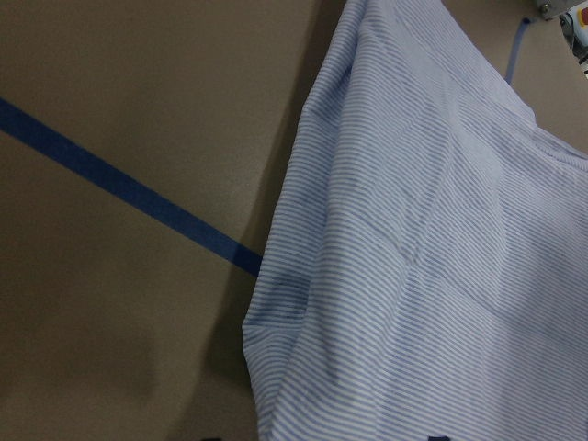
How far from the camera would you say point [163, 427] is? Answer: About 171 mm from the camera.
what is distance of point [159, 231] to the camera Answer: About 179 mm from the camera.
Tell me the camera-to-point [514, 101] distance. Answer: Roughly 343 mm.
